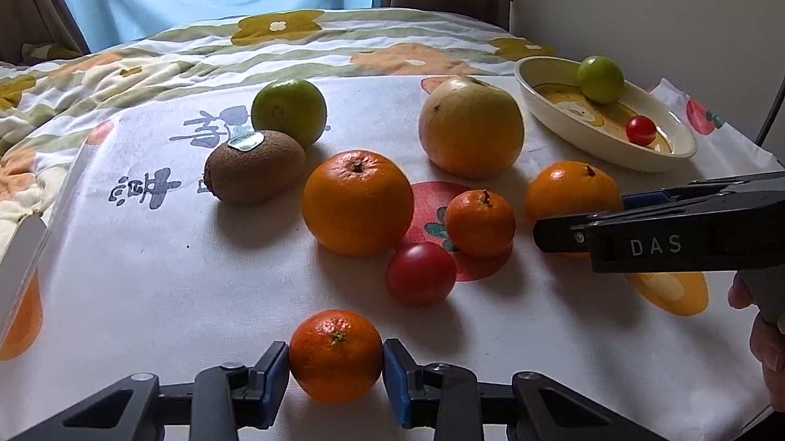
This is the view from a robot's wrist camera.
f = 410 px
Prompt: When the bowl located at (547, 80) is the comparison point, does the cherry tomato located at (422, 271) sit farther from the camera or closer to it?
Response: Closer.

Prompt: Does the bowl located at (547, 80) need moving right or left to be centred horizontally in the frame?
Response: Left.

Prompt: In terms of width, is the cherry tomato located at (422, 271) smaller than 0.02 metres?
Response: No.

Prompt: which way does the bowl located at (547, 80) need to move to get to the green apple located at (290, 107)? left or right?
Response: Left.

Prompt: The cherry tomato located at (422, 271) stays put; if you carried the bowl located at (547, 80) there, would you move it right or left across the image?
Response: Left.

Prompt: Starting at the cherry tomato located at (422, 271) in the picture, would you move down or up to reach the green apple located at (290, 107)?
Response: Up.

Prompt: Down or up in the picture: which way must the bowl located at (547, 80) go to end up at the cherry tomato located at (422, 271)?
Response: Down.

